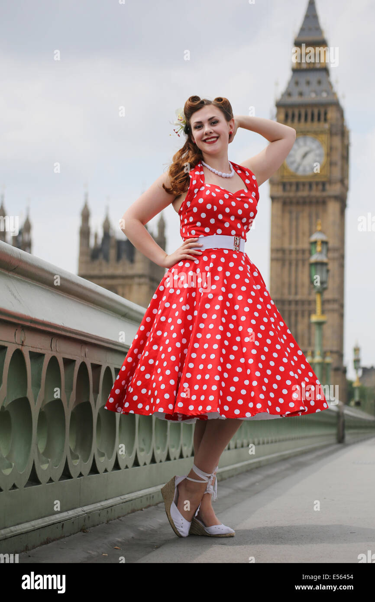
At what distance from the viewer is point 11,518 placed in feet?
7.84

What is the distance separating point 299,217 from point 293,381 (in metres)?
72.7

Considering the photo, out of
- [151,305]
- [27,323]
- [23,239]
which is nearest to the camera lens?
[27,323]

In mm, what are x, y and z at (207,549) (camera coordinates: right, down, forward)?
(64, 809, 2629)

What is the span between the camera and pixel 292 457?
32.4 feet

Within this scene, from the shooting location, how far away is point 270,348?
2805 mm

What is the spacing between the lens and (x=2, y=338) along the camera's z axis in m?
2.40

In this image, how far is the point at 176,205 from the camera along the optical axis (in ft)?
10.2

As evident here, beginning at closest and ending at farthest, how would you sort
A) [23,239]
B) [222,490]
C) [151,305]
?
1. [151,305]
2. [222,490]
3. [23,239]

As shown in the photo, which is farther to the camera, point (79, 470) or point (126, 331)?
point (126, 331)

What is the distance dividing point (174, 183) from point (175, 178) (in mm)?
28

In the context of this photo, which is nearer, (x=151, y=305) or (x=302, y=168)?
(x=151, y=305)

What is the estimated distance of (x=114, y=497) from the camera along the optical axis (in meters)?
3.35

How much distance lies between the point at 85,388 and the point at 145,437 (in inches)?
35.8

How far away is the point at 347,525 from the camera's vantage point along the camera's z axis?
318cm

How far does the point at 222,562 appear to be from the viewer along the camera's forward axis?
2377 millimetres

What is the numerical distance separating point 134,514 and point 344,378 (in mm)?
73301

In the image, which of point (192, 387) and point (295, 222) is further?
point (295, 222)

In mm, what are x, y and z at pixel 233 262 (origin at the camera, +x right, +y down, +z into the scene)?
(166, -139, 2930)

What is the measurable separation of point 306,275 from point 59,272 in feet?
236

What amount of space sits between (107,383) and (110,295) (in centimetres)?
38

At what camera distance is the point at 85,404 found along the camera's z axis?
317 centimetres

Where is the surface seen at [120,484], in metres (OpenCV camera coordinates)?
(-0.28, 0.78, 3.44)
